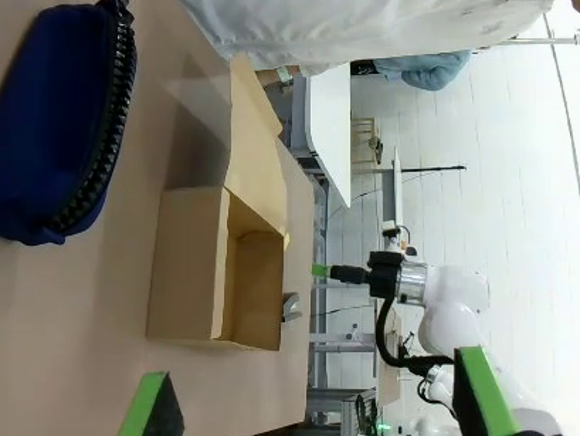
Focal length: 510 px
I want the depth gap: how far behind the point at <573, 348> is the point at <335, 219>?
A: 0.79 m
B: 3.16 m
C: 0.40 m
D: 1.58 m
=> A
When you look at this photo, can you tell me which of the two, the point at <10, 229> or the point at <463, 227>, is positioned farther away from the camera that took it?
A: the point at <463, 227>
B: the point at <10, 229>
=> A
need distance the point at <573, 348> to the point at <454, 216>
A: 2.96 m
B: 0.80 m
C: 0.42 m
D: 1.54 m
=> D
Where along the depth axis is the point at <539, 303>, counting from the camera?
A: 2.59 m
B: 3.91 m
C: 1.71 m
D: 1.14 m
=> B
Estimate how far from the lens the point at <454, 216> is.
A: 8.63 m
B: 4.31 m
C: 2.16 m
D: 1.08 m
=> B
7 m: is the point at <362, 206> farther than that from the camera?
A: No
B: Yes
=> A
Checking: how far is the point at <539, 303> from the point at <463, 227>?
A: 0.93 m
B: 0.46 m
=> A
